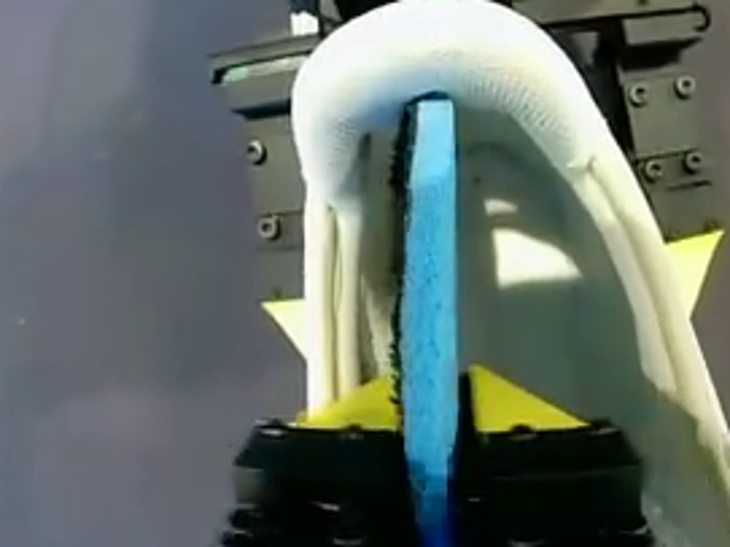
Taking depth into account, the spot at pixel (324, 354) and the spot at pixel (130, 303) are 14 centimetres apart.
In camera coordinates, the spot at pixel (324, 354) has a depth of 11 centimetres.
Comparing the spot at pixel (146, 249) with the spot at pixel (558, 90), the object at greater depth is the spot at pixel (146, 249).
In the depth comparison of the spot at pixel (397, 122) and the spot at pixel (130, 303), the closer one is the spot at pixel (397, 122).
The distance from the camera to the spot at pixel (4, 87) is 26 centimetres.
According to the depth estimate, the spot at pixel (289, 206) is 14 centimetres from the camera.
